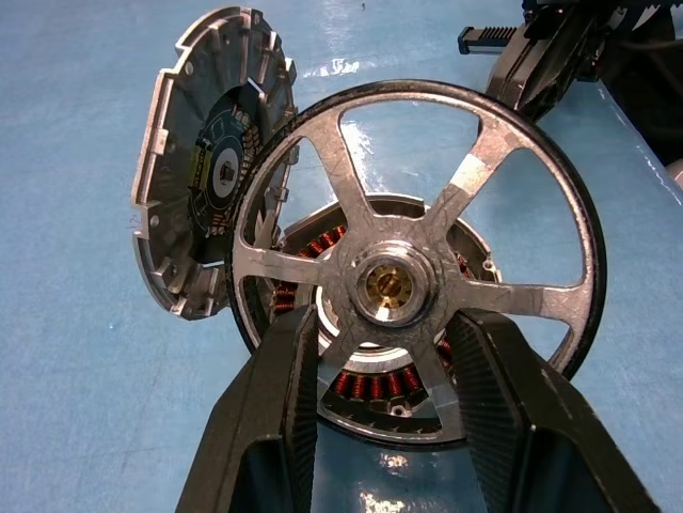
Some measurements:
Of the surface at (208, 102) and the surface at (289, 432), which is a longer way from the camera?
The surface at (208, 102)

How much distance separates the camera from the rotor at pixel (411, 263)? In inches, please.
3.6in

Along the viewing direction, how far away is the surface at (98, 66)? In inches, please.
12.8in

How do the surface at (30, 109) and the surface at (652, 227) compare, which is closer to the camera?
The surface at (652, 227)

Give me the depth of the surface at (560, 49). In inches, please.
7.2in

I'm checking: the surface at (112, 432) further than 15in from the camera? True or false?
False

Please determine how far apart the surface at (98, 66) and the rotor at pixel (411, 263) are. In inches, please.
13.6in

